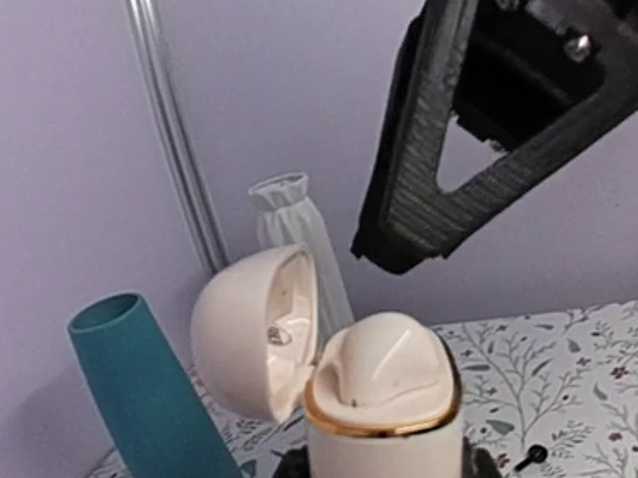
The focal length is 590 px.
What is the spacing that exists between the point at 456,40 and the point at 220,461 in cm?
47.0

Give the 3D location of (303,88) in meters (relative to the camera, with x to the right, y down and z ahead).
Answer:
(-0.022, -0.194, 0.743)

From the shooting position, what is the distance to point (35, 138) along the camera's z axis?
0.611 m

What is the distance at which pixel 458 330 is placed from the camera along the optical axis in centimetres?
71.4

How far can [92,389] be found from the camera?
46.1 cm

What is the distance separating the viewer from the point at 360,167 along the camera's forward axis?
0.755m

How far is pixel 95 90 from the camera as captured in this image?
0.704 m

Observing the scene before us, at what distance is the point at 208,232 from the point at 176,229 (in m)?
0.055

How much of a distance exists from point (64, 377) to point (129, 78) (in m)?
0.406

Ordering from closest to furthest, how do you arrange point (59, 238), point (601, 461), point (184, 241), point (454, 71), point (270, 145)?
point (454, 71) → point (601, 461) → point (59, 238) → point (270, 145) → point (184, 241)

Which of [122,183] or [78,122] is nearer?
[78,122]

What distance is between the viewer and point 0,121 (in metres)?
0.567

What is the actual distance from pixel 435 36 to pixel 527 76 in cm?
3.2

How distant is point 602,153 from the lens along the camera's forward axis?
2.089ft

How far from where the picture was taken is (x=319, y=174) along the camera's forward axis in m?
0.781

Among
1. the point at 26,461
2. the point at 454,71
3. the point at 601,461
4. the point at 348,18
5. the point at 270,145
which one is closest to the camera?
the point at 454,71

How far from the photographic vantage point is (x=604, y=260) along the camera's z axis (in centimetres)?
68.4

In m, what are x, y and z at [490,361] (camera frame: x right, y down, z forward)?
(0.188, 0.140, 0.627)

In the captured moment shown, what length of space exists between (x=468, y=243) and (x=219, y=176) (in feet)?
1.199

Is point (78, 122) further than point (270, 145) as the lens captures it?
No

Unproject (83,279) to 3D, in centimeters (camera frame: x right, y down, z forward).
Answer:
(-28.0, 5.2, 66.3)

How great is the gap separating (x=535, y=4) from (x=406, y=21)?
22.59 inches
